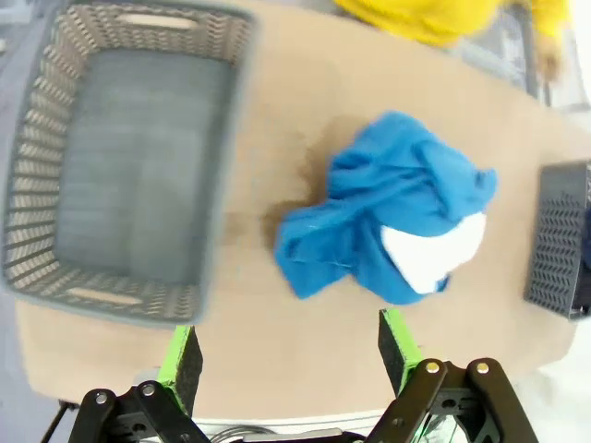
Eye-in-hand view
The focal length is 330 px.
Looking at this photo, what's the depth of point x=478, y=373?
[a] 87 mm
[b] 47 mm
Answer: [a]
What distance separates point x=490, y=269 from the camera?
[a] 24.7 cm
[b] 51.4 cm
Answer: [b]
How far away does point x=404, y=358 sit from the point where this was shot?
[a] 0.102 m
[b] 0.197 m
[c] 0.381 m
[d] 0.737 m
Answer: [a]
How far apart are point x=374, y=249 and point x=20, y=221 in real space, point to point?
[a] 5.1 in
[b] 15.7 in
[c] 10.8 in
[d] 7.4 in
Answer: [b]
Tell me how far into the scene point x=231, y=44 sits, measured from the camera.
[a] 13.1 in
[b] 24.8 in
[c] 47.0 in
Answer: [a]
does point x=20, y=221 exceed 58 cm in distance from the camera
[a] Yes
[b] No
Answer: [b]
